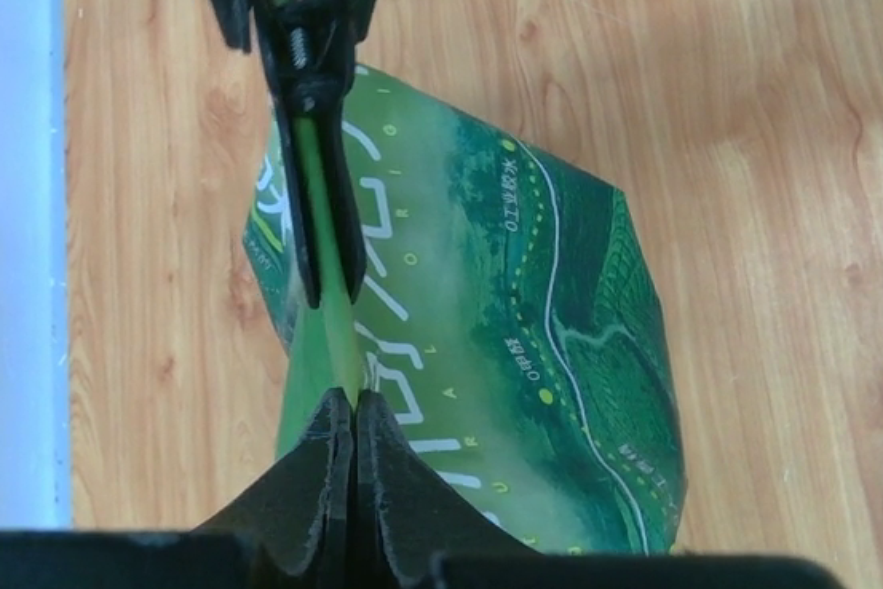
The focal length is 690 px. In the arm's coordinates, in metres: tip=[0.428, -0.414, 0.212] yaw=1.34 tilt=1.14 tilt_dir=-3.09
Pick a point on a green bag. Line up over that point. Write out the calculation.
Green bag: at (510, 347)
Spot straight below the gripper: (577, 427)
Gap right in the image ≈ 0.015 m, after correcting for the viewing angle (in raw pixels, the point is left of the landing spot)
Gap up in the image ≈ 0.019 m
Image right, in the arm's axes = (cos(yaw), sin(yaw)) = (cos(1.34), sin(1.34)) = (0.229, 0.973)
Image up, in the arm's axes = (-sin(yaw), cos(yaw)) = (-0.973, 0.229)
Move = gap right × image right + gap up × image up = 0.015 × (0.229, 0.973) + 0.019 × (-0.973, 0.229) = (-0.015, 0.019) m
Target = tip + move = (0.428, -0.414) + (-0.015, 0.019) = (0.413, -0.395) m
Length of the move = √((-0.015)² + 0.019²) = 0.024 m
Lined up already (within 0.02 m)? 0.024 ≥ 0.02, so no
